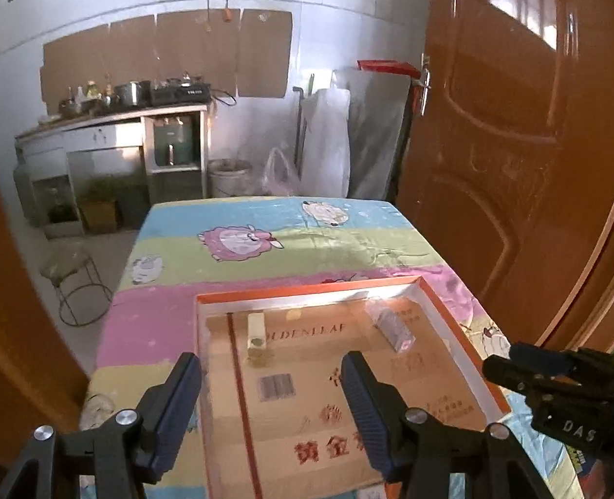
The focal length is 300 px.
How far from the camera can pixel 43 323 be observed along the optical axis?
6.73 inches

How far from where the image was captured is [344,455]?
212mm

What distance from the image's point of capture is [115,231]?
1597mm

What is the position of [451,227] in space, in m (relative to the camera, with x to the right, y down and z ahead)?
(0.461, -0.080, 0.877)

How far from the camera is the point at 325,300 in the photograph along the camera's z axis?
36.6cm

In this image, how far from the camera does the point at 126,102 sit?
1.28 meters

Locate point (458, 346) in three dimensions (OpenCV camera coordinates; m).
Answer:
(0.189, 0.112, 0.318)

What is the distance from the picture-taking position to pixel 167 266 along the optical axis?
1.309ft

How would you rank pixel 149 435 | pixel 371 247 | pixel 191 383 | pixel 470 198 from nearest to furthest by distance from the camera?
pixel 149 435 < pixel 191 383 < pixel 371 247 < pixel 470 198

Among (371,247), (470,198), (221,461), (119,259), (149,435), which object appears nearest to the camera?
(149,435)

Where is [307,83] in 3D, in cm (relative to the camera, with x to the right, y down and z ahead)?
(3.3, -117.3, 187.7)

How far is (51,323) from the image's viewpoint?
188mm

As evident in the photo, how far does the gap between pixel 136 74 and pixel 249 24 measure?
0.81 m

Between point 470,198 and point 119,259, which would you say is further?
point 119,259

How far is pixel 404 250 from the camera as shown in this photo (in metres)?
0.52

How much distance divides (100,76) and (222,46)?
0.86 m

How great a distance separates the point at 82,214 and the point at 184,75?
1119 mm

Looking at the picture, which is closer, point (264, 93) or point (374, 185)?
point (374, 185)

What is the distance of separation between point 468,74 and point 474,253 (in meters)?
0.55

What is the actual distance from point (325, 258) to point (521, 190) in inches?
21.02

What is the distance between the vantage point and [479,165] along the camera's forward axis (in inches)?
28.63

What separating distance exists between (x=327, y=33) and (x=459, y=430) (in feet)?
7.42

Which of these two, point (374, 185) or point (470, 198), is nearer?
point (470, 198)
